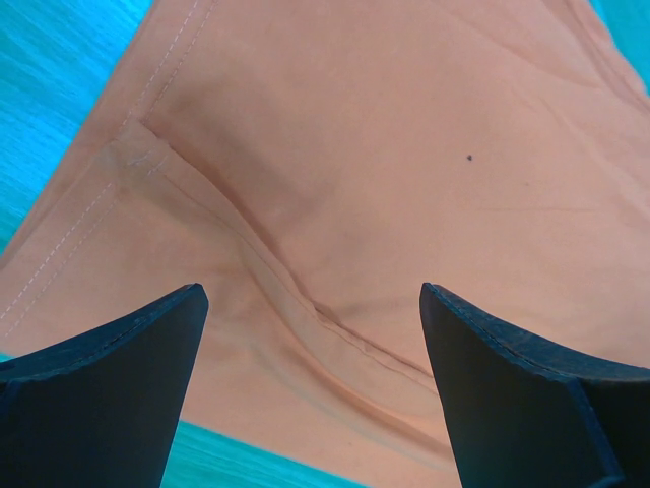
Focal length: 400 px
The orange t-shirt seen at (406, 153) sits 21 centimetres from the camera.
The surface at (387, 425) sits 28 centimetres from the camera.
Along the camera's viewing axis, the surface at (272, 163) is 19 centimetres out.
A straight line from the orange t-shirt seen at (406, 153) to the surface at (387, 425) would be 19 centimetres long.
The surface at (513, 436) has a depth from the camera of 8 centimetres.
